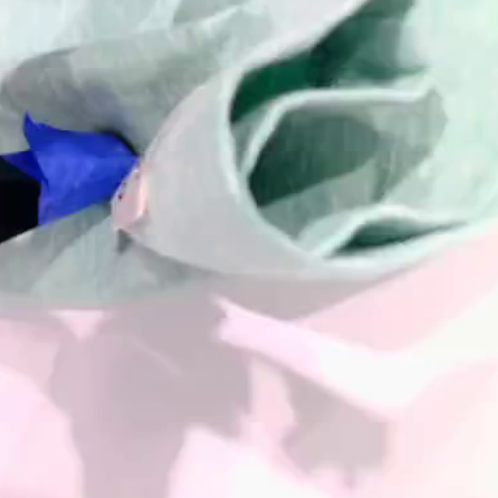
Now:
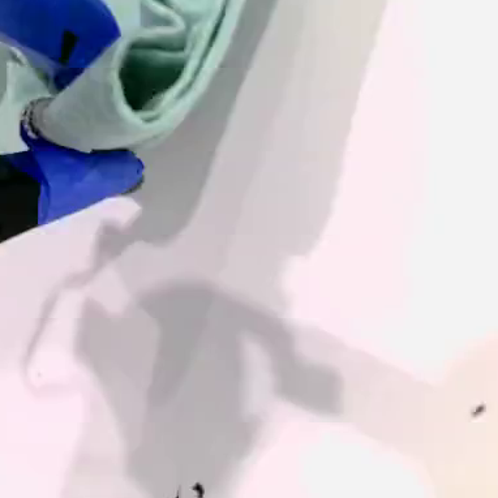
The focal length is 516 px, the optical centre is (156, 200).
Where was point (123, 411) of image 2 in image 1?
out of view
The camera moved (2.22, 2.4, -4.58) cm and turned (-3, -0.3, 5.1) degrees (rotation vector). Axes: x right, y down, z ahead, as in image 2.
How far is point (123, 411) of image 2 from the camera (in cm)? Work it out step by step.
Same point in image 1: out of view, so can't triangulate
Depth ~ 17.2 cm
